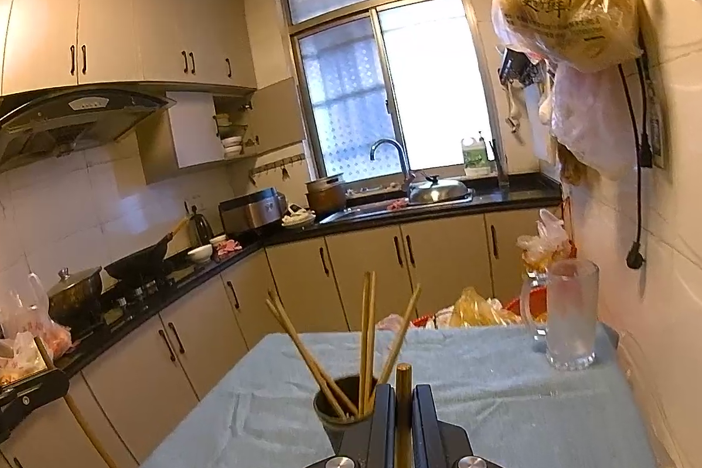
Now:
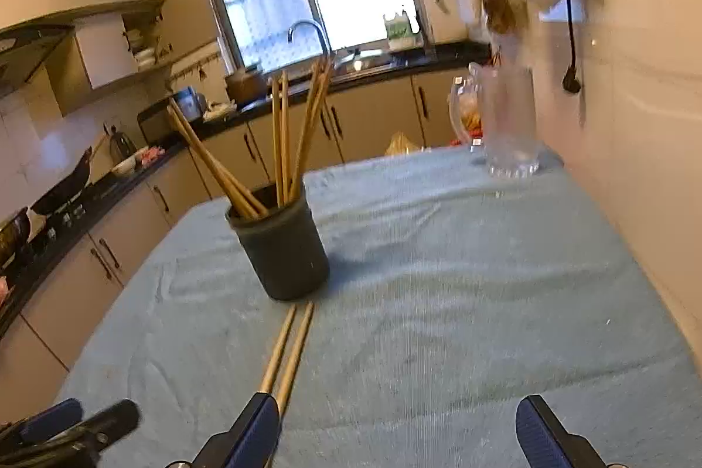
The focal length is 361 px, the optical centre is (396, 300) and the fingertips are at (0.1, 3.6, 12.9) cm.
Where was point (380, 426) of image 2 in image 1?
out of view
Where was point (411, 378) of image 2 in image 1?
out of view
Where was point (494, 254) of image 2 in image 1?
[538, 461]
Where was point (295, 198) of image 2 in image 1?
[372, 410]
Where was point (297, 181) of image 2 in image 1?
[377, 390]
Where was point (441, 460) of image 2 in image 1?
out of view
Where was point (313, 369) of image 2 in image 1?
out of view
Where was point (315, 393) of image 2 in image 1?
out of view
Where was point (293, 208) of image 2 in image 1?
[370, 418]
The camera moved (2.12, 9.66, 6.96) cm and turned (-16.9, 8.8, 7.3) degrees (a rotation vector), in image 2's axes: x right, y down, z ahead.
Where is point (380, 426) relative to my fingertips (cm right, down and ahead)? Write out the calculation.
In image 1: out of view, so can't triangulate
Estimated depth ≈ 23.4 cm
Right of the camera ≈ -1.1 cm
Down from the camera ≈ 8.6 cm
From the fingertips = (right, down, depth) − fingertips = (-1.1, 8.6, 23.4) − (0.1, 3.6, 12.9) = (-1.2, 5.0, 10.5) cm
Between the fingers? no
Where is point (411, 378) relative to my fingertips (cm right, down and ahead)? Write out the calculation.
In image 1: out of view, so can't triangulate
Estimated depth ≈ 25.9 cm
Right of the camera = (x − centre x) × depth ÷ focal length = (411 − 396) × 25.9 ÷ 361 = 1.1 cm
Down from the camera = (y − centre y) × depth ÷ focal length = (378 − 300) × 25.9 ÷ 361 = 5.6 cm
From the fingertips = (right, down, depth) − fingertips = (1.1, 5.6, 25.9) − (0.1, 3.6, 12.9) = (1.0, 2.0, 13.0) cm
Between the fingers? no
